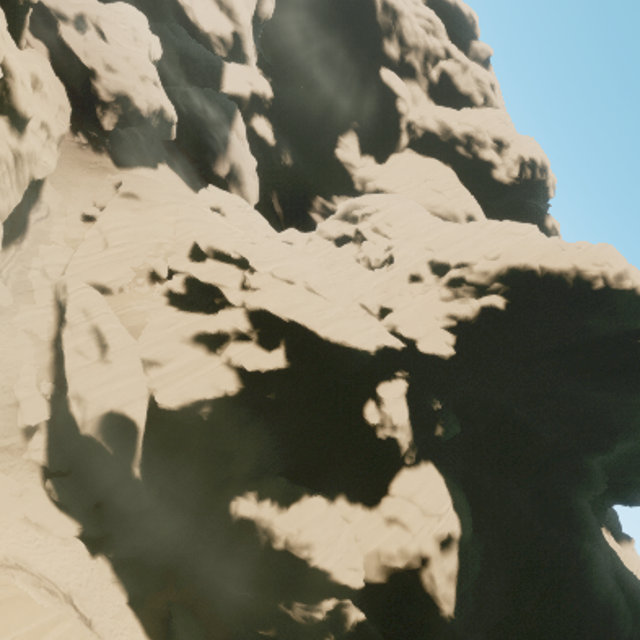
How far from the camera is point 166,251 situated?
150ft

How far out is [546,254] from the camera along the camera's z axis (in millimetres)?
40833

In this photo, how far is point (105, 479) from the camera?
35.8 m

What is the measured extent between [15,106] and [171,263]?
1476cm

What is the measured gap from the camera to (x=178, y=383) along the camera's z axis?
121 ft

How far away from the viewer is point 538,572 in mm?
44577

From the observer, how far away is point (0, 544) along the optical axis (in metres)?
29.6

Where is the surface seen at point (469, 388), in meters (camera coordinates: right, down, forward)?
(13.12, 5.76, 44.20)

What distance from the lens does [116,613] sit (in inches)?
1308

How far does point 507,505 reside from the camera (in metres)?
44.2

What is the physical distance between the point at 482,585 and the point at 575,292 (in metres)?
24.2

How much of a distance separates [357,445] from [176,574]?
14200 millimetres

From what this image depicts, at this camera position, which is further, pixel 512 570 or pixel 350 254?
pixel 350 254

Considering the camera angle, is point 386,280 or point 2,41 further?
point 386,280

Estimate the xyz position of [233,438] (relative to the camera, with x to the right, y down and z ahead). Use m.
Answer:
(-5.31, 7.57, 36.22)

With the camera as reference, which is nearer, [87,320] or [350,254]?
[87,320]

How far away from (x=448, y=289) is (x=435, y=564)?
70.6 feet

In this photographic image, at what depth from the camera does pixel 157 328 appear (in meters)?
39.7

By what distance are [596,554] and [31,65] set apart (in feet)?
198

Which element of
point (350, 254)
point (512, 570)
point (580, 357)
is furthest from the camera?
point (350, 254)

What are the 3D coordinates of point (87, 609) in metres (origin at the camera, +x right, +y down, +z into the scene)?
(-11.94, 15.12, 31.30)

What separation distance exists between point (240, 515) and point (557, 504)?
31.2 metres

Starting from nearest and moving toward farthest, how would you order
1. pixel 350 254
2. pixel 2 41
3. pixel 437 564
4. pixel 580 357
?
pixel 2 41 < pixel 437 564 < pixel 580 357 < pixel 350 254
